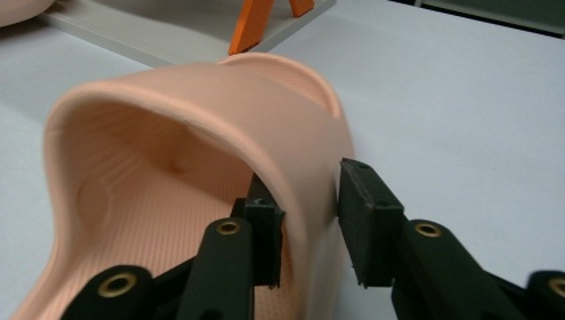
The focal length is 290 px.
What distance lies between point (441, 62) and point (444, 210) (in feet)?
0.59

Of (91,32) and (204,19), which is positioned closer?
(91,32)

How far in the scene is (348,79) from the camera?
243 millimetres

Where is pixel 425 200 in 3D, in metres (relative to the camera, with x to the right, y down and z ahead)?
(0.079, 0.022, 0.159)

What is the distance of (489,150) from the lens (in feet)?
0.62

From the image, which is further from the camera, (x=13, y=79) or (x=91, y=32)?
(x=91, y=32)

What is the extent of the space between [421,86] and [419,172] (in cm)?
10.4

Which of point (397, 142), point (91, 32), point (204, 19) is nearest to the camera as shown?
point (397, 142)

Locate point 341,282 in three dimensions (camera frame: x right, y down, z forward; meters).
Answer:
(0.024, 0.049, 0.116)

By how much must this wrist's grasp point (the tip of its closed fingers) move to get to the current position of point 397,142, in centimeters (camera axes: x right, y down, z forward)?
(6.8, -1.8, 7.9)

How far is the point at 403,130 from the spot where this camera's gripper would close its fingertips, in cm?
11.9

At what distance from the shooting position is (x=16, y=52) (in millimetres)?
246

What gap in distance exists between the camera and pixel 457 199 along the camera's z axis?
0.16 metres

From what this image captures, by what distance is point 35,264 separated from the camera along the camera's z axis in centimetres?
12.5

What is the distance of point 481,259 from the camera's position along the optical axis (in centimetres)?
13.7

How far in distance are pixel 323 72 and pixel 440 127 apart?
0.10 meters

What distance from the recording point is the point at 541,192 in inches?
6.57

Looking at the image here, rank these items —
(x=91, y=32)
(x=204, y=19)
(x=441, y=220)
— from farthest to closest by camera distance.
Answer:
1. (x=204, y=19)
2. (x=91, y=32)
3. (x=441, y=220)

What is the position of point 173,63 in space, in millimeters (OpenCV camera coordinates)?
(-85, -76, 228)

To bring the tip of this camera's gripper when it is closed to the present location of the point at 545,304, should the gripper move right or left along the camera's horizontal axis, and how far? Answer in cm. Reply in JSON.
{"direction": "right", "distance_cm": 3.8}

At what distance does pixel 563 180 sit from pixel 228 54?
240 mm

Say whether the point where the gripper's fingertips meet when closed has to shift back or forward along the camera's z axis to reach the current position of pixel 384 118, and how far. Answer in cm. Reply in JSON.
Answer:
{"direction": "forward", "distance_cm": 9.6}

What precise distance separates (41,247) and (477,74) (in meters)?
0.34

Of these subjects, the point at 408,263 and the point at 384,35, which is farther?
the point at 384,35

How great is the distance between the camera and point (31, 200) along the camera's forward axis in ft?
0.48

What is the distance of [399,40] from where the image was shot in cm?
30.3
